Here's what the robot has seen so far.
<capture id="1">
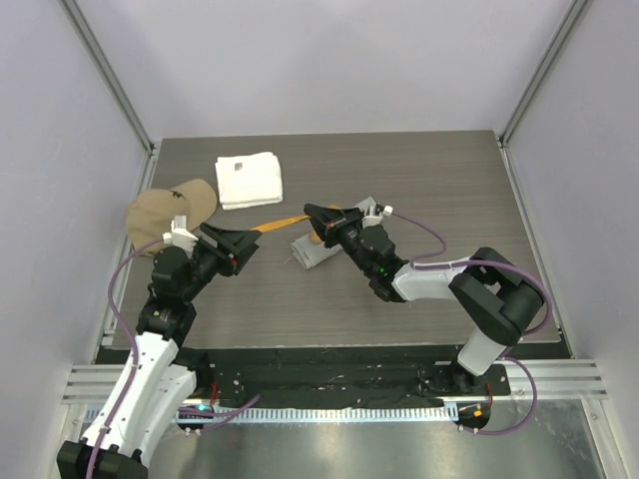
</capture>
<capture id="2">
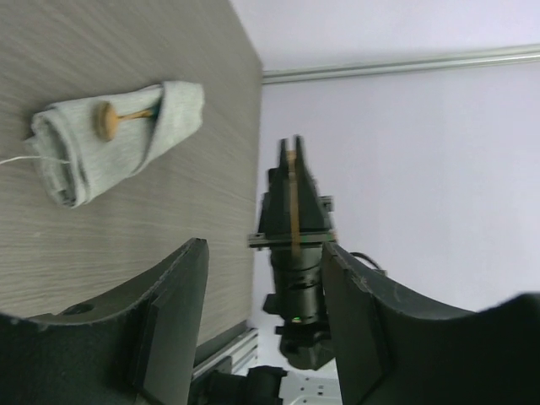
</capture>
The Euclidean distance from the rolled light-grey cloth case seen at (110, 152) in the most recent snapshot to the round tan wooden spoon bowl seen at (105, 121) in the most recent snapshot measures 3.2 cm.
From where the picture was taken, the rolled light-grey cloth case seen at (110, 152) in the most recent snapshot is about 34.2 cm away.
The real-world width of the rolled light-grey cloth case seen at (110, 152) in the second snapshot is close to 8.9 cm.
